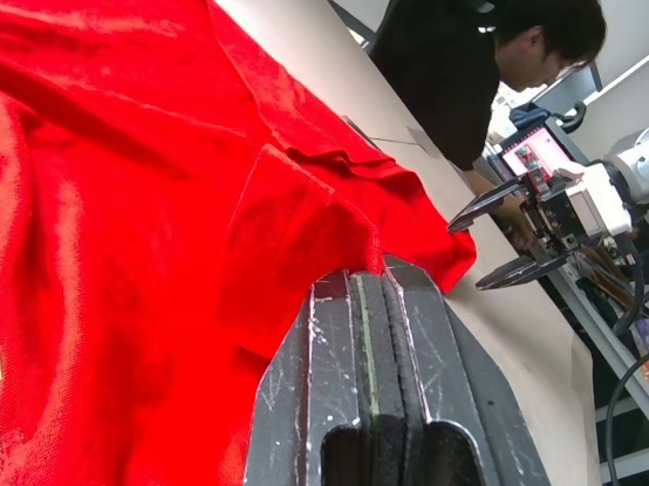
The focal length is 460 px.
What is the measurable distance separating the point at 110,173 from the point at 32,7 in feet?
0.322

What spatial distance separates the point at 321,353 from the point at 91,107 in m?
0.181

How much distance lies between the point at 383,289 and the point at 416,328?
1.2 cm

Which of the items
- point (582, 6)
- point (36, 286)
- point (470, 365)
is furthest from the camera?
point (582, 6)

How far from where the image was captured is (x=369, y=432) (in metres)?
0.058

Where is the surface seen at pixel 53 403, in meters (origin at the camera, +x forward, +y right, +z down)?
(0.118, -0.071, 0.042)

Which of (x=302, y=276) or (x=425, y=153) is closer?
(x=302, y=276)

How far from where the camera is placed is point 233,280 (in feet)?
0.411

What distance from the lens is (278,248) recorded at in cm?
10.6

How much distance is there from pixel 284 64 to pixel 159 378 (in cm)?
36.7

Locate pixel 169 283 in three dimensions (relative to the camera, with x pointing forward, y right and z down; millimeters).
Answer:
(177, -60, 16)

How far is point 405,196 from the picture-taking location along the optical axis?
1.436 ft

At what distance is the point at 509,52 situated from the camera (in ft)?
3.185

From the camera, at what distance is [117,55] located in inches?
9.67

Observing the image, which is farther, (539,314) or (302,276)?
(539,314)

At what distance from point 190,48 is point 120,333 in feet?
0.776

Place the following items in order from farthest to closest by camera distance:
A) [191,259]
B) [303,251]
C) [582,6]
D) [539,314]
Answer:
[582,6] → [539,314] → [191,259] → [303,251]

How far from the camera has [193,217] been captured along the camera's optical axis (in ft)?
0.691

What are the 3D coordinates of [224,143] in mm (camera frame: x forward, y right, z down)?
(268, -58, -58)

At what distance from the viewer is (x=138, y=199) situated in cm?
19.5

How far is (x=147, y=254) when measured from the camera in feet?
0.587

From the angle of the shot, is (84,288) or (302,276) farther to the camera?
(84,288)
